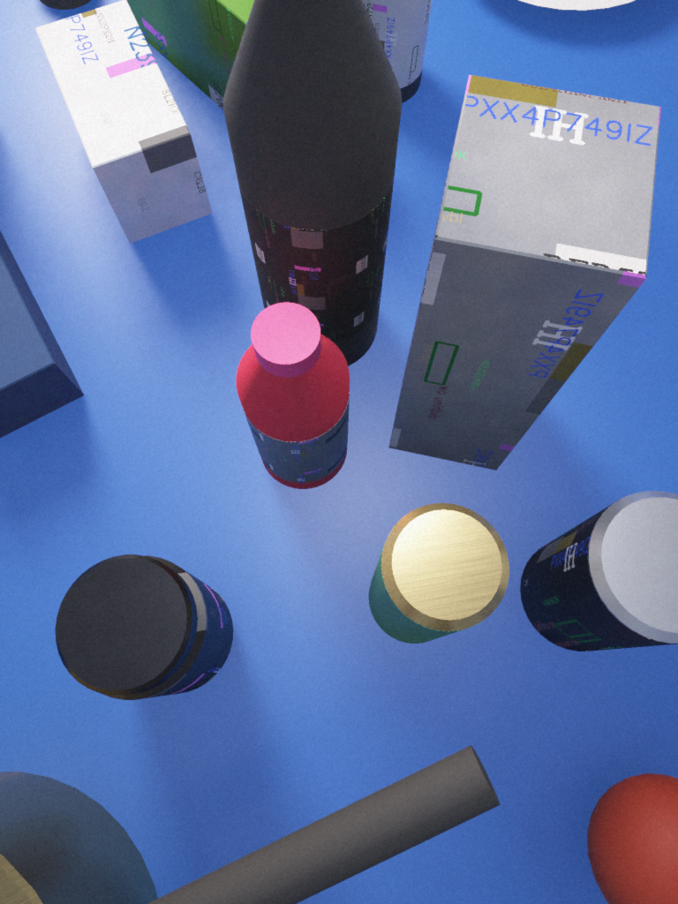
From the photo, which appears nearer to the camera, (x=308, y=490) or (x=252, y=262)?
(x=308, y=490)

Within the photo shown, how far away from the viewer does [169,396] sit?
437mm

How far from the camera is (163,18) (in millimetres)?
486

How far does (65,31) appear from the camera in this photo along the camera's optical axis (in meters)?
0.438

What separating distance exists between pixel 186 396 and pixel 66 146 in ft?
0.770

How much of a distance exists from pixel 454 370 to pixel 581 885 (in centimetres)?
28.2

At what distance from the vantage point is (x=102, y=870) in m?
0.303

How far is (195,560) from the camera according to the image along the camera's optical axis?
1.319 feet

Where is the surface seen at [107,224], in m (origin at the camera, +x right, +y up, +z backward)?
(-0.170, 0.167, -0.480)

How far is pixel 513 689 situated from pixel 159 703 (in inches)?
8.04

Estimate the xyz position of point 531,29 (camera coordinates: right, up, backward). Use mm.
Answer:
(160, 350, -541)

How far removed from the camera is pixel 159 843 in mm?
353

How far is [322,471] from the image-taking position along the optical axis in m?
0.391

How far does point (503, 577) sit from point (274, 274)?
19.5cm

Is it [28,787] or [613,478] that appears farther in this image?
[613,478]

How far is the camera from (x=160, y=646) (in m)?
0.282

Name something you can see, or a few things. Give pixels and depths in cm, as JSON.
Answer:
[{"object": "bottle", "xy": [295, 396], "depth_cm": 30.1}, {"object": "box", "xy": [126, 120], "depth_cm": 41.4}]

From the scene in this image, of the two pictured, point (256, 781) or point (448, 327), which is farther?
point (256, 781)
